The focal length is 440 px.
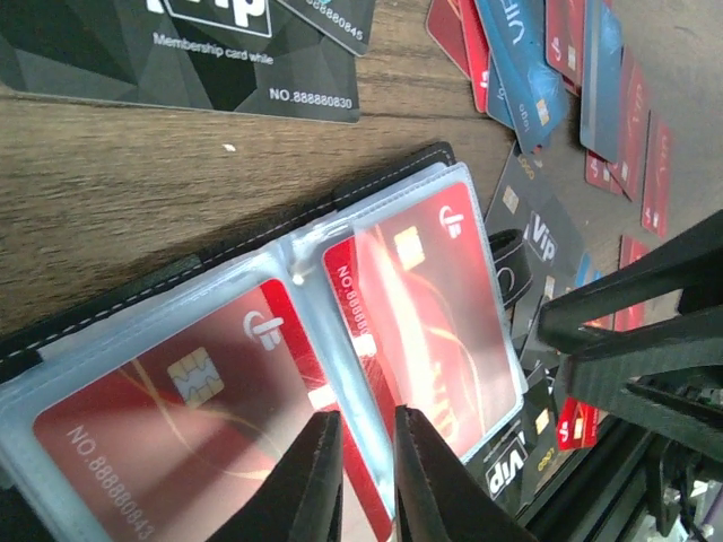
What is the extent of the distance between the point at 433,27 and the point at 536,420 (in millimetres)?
173

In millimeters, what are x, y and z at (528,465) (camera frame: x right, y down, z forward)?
(75, 88, 203)

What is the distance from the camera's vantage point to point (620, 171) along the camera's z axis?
0.894ft

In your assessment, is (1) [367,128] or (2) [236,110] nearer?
(2) [236,110]

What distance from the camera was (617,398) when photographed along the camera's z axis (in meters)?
0.13

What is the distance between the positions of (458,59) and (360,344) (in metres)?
0.12

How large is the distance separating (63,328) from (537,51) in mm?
208

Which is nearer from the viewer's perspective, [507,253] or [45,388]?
[45,388]

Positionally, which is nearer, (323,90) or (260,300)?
(260,300)

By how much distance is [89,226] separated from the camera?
8.8 cm

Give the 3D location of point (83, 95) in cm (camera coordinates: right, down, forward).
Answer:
(-5.5, -3.5, 8.6)

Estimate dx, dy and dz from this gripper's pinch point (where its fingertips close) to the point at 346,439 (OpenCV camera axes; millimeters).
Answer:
(-6, 9, 22)

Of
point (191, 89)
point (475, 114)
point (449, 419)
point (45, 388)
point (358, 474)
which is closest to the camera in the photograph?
point (45, 388)

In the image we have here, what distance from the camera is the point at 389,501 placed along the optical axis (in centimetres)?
12.9

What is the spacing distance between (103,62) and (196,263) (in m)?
0.04

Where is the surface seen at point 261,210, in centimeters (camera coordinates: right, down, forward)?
(-2.7, -1.6, 11.3)

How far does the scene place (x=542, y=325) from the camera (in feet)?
0.51

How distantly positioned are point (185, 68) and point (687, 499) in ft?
1.46

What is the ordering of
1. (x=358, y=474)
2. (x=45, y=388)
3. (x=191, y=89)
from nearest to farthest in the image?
(x=45, y=388), (x=191, y=89), (x=358, y=474)

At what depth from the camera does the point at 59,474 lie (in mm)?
77

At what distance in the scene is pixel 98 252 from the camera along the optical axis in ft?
0.29

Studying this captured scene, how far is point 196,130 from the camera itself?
101 mm

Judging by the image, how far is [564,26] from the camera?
0.21 m

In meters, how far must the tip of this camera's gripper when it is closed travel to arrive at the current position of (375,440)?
0.03

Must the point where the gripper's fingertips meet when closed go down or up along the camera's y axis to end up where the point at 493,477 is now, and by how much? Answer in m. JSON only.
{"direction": "down", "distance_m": 0.050}

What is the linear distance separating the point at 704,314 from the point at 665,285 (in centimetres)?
3.0

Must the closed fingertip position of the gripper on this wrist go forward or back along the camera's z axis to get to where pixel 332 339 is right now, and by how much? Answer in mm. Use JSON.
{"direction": "forward", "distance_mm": 19}
